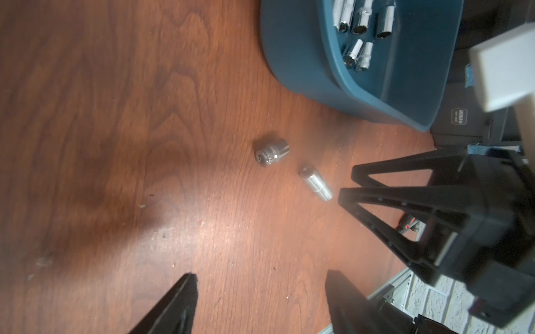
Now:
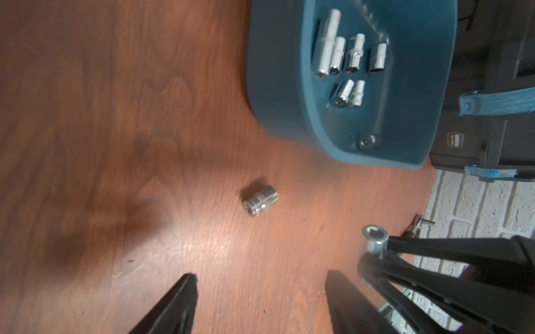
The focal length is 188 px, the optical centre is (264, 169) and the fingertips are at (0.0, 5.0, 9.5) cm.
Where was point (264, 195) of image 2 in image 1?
[276, 146]
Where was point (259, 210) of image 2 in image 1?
[272, 160]
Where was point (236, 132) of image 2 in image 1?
[249, 80]
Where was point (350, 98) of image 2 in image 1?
[358, 60]
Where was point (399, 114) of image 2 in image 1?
[405, 82]
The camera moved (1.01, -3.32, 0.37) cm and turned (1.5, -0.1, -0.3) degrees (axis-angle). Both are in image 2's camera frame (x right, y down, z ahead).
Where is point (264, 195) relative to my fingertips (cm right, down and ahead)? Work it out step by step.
Match in image 1: (276, 146)
Lens distortion: small
With the camera's turn undone = (276, 146) rotated by (-1.5, 0.1, 0.3) degrees = (276, 151)
Shift in y = 151 - 195 = -44 px
Pixels from centre = 151 - 169 = -18 px
Depth = (focal length × move down - pixels from centre × move ahead) / shift = (188 × (-3.32) - (-18) × 0.37) / (-44) = (-624.16 - (-6.66)) / (-44) = -617.5 / (-44) = 14.0 cm
Right of the camera = (x - centre x) × depth / focal length = (264 - 264) × 14.0 / 188 = 0.0 cm
Down from the camera = (y - centre y) × depth / focal length = (195 - 169) × 14.0 / 188 = 1.9 cm
From the fingertips = (right, down, depth) - fingertips = (0.0, 1.9, 14.0) - (0.0, 5.0, 9.5) = (0.0, -3.1, 4.5) cm
Would closing now pinch that exact spot? no
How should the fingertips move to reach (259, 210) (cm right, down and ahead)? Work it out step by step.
Match in image 1: (272, 160)
Lens distortion: small
With the camera's turn undone = (272, 160) rotated by (-1.5, 0.1, 0.3) degrees = (272, 165)
Shift in y = 165 - 210 = -45 px
Pixels from centre = 165 - 169 = -4 px
Depth = (focal length × move down - pixels from centre × move ahead) / shift = (188 × (-3.32) - (-4) × 0.37) / (-45) = (-624.16 - (-1.48)) / (-45) = -622.68 / (-45) = 13.8 cm
Right of the camera ≈ -0.4 cm
Down from the camera ≈ 2.8 cm
From the fingertips = (right, down, depth) - fingertips = (-0.4, 2.8, 13.8) - (0.0, 5.0, 9.5) = (-0.4, -2.2, 4.3) cm
Would closing now pinch that exact spot? no
